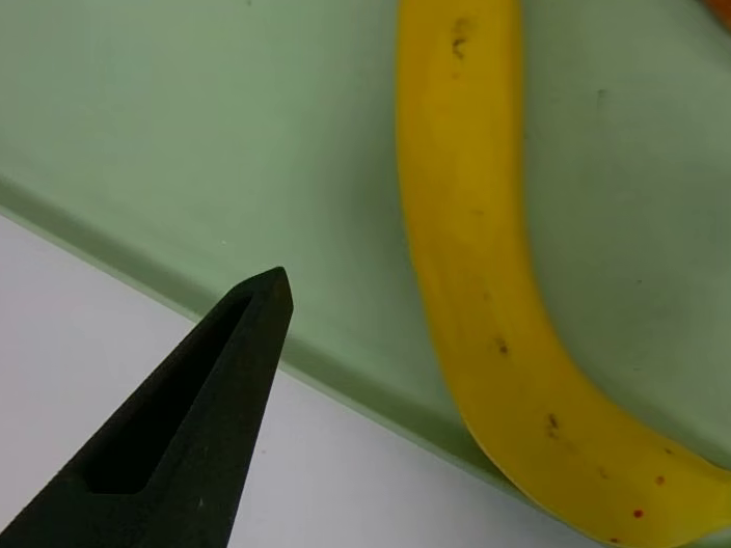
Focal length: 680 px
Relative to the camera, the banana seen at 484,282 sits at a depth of 163 mm.
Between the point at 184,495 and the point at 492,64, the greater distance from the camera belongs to the point at 492,64.
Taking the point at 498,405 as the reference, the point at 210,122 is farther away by 68 mm.
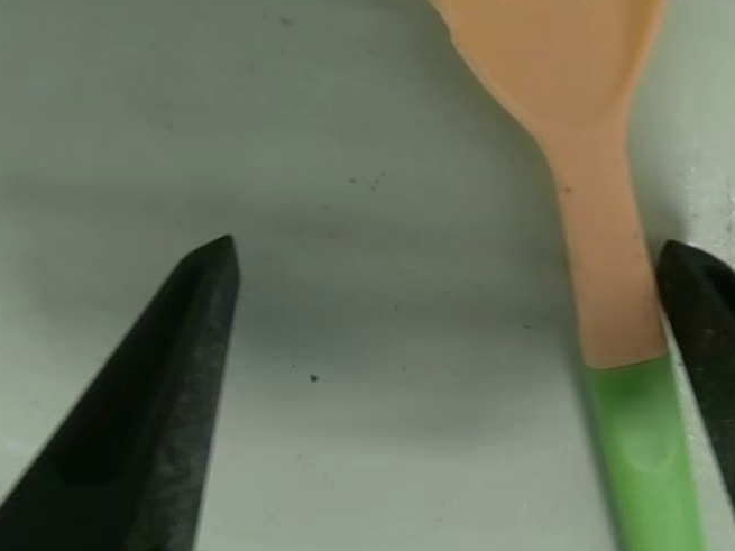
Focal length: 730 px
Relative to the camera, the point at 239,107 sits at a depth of 120 mm.
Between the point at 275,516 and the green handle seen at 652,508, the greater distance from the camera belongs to the point at 275,516.
